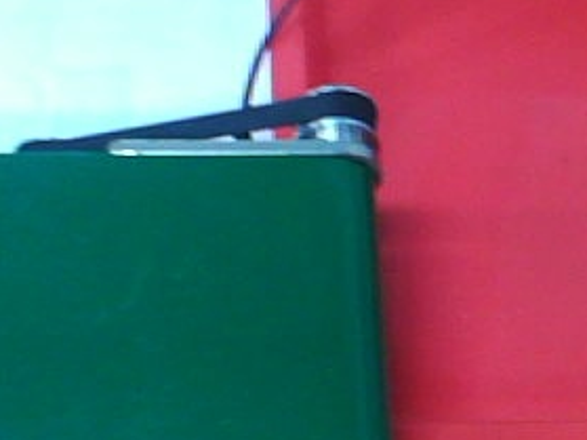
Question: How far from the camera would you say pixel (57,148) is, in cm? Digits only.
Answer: 31.7

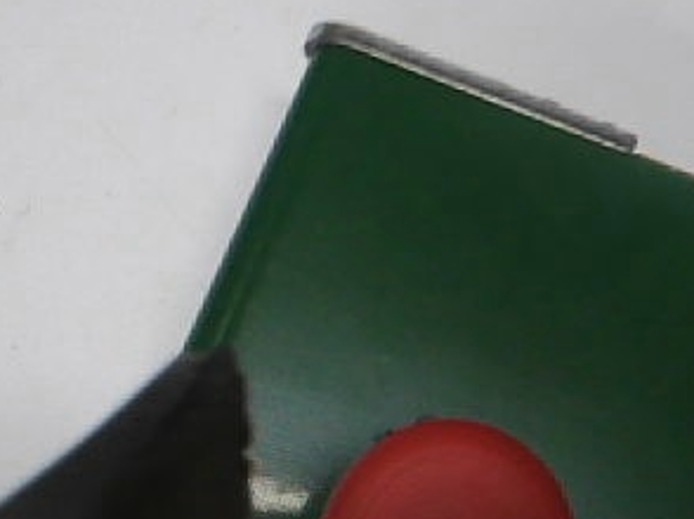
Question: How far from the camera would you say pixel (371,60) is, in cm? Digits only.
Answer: 26.2

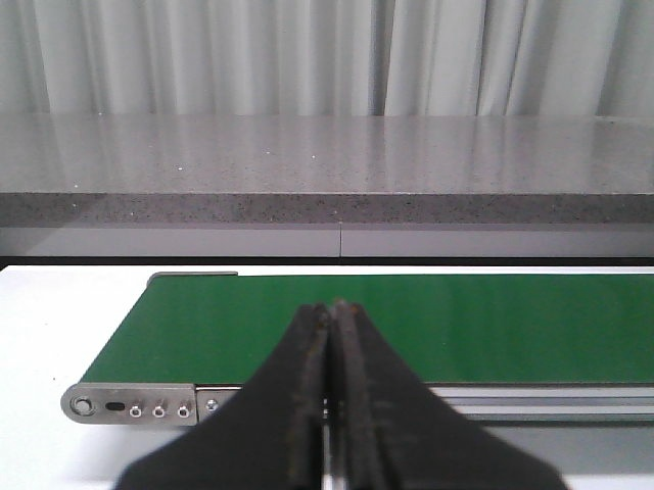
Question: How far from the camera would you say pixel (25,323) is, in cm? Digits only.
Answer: 50.2

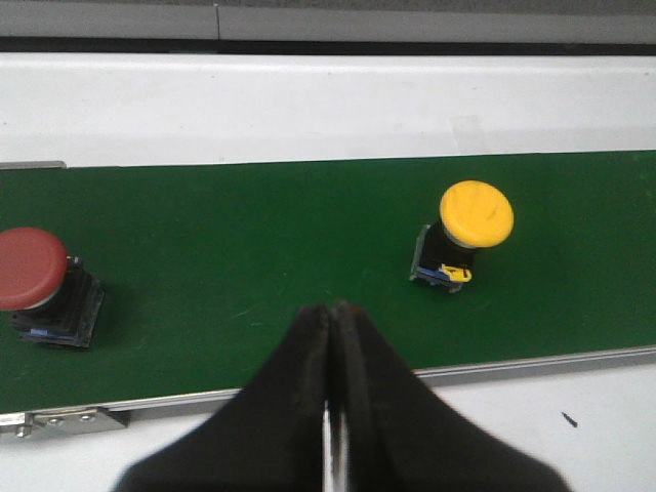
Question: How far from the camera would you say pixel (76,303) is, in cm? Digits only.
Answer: 25.3

